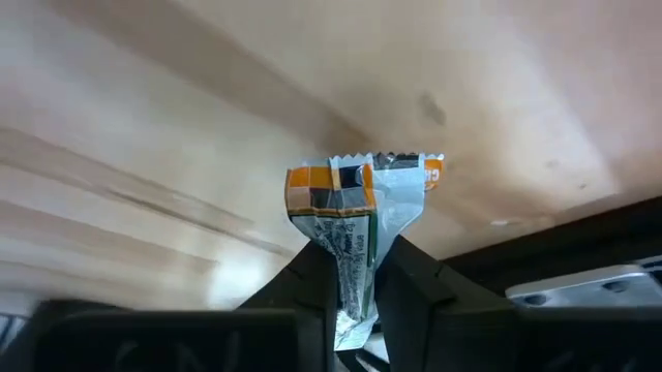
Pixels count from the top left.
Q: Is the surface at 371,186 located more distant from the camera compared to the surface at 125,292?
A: no
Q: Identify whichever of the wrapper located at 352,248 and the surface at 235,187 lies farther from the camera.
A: the surface at 235,187
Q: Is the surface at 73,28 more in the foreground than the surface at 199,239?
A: yes
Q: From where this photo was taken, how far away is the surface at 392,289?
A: 8.2 cm
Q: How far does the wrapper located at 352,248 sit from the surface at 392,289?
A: 1.4 cm
